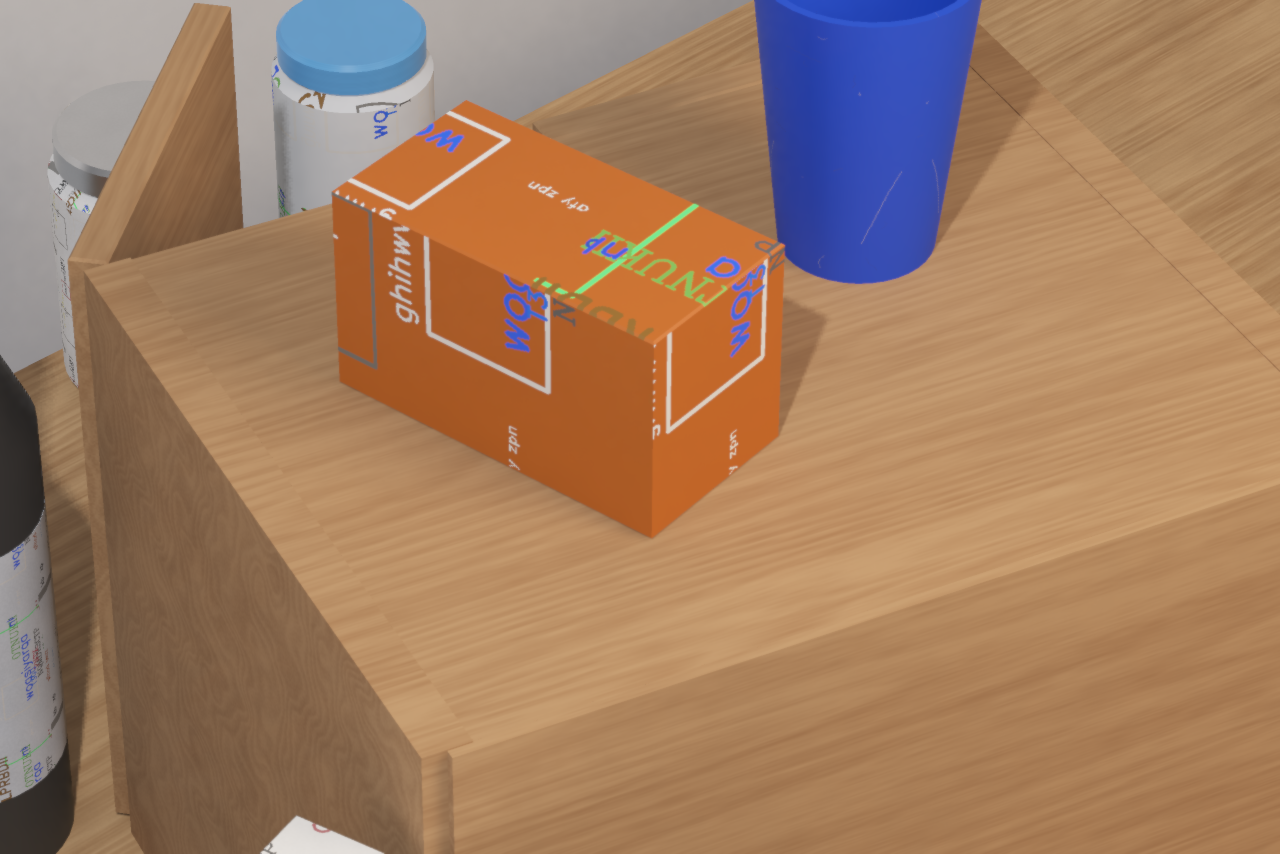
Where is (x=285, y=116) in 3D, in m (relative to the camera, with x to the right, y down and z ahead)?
(-0.146, -0.128, 1.845)

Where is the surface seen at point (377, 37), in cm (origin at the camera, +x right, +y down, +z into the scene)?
(-10.7, -15.9, 183.6)

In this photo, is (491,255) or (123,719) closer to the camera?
(491,255)

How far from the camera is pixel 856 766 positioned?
4.616 ft

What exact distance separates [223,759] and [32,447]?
131 millimetres

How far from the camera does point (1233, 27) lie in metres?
2.105

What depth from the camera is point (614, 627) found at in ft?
4.485

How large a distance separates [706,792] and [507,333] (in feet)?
0.508

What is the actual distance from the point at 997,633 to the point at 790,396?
0.112 m

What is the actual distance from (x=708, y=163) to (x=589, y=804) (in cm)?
29.2

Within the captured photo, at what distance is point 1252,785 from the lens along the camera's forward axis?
1.507 metres

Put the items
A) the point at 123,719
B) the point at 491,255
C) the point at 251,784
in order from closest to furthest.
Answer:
the point at 491,255, the point at 251,784, the point at 123,719

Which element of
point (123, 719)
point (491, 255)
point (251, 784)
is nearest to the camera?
point (491, 255)

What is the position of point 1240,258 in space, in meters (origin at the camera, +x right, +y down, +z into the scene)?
(0.262, -0.073, 1.960)

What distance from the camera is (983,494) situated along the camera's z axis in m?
1.419

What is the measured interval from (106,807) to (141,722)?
0.082m

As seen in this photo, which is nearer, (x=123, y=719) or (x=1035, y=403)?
(x=1035, y=403)

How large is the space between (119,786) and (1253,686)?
0.439m

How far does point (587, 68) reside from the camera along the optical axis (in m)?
2.411

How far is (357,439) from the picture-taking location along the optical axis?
1439 mm

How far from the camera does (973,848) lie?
57.36 inches

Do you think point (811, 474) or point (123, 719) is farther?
point (123, 719)

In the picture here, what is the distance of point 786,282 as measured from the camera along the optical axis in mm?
1508
